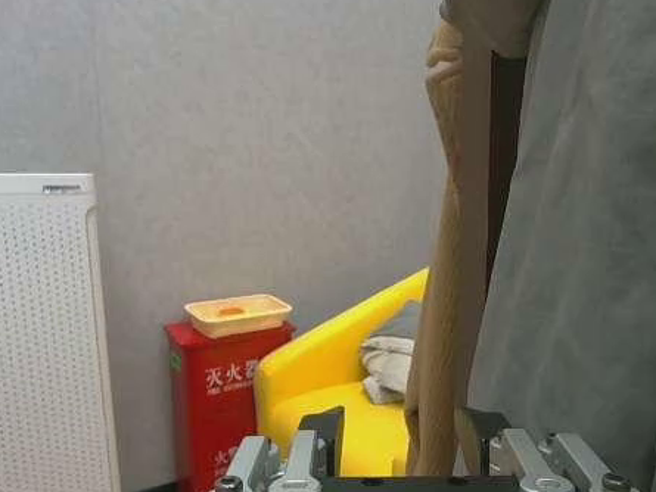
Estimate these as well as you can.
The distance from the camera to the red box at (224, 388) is 1.4 m.
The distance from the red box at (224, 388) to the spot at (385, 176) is 0.8 m.
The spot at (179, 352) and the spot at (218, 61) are 0.8 m apart.
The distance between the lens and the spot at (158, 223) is 1.4 m.
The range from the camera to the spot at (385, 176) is 1.7 m.
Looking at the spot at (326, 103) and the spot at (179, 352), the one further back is the spot at (326, 103).
